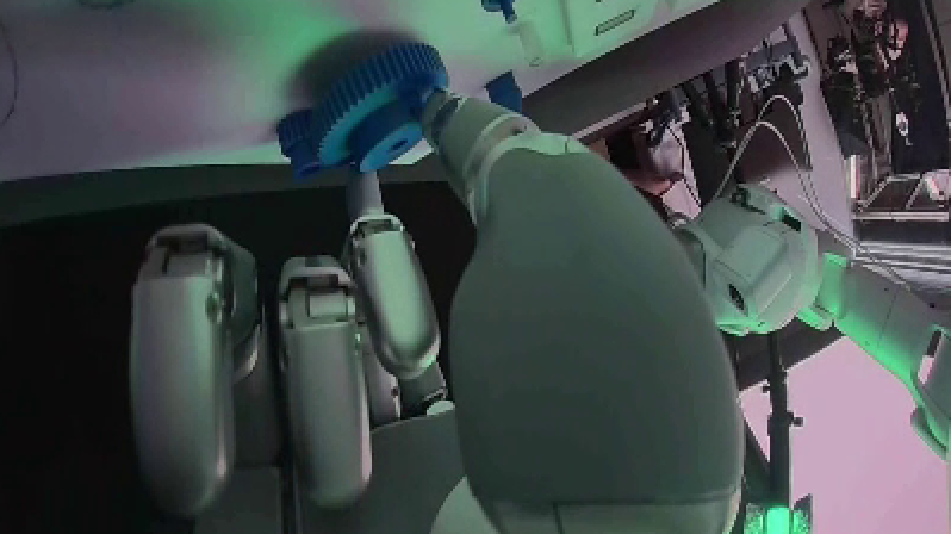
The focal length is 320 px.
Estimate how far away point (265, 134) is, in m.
0.132
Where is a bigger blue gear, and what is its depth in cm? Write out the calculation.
Location: (370, 113)
Edges: (314, 152), (443, 66)
Apparent size = √((443 − 314)² + (152 − 66)²) = 155 px
Physical size ≈ 6.0 cm
Depth = focal length × physical size ÷ apparent size = 320 × 6.0 ÷ 155 = 12.4 cm
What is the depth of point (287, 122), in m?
0.127
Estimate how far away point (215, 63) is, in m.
0.078
